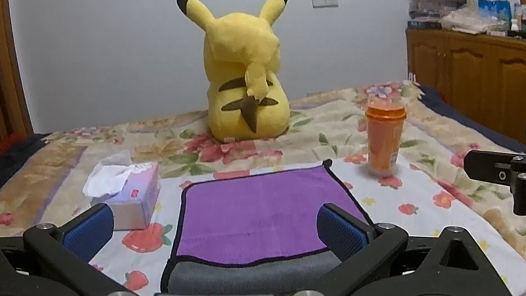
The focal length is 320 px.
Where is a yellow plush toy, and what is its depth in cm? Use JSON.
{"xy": [241, 56], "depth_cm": 79.8}
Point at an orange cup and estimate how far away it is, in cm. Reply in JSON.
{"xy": [385, 117], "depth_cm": 50.8}
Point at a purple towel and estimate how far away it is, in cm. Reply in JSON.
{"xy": [258, 217], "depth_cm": 48.2}
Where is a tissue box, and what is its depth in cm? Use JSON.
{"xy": [132, 206], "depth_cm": 47.6}
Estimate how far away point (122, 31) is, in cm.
174.1
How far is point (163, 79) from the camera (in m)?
1.842
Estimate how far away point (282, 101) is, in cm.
88.6
